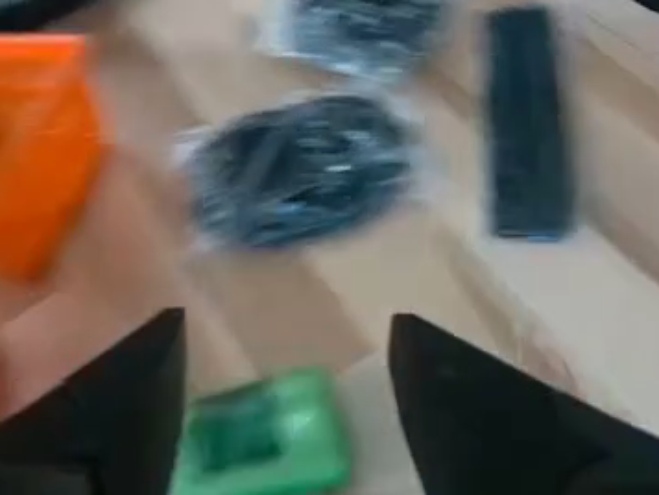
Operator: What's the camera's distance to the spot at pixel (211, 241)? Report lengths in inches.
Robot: 9.3 in
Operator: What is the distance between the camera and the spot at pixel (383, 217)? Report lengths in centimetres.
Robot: 22.9 cm
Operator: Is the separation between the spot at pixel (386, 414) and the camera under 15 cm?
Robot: Nope
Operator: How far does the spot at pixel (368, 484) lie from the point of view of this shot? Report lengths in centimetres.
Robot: 18.2 cm
